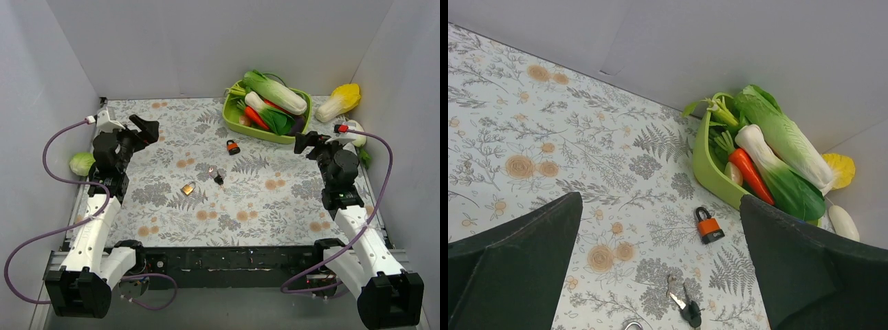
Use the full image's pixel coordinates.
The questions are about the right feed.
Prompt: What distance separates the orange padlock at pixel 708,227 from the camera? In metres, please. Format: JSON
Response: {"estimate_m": 0.514}

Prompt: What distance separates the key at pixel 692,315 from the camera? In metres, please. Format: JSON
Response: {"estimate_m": 0.424}

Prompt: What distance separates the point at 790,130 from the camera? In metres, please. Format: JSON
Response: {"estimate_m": 0.606}

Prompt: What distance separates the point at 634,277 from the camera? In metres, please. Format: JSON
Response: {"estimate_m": 0.413}

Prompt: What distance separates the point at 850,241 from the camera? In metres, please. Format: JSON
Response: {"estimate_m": 0.084}

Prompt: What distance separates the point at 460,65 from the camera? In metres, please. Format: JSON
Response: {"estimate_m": 0.427}

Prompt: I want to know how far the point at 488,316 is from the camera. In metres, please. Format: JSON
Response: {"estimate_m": 0.074}

